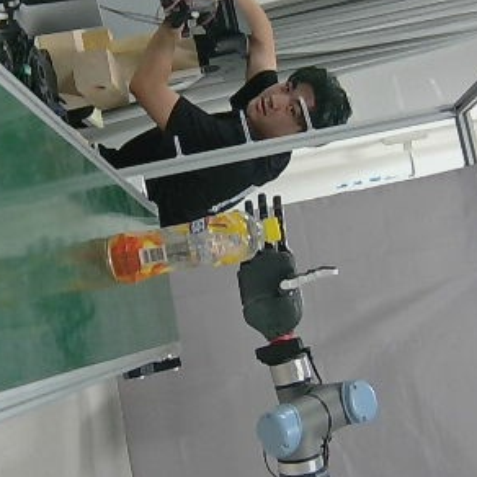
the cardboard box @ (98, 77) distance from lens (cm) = 187.1
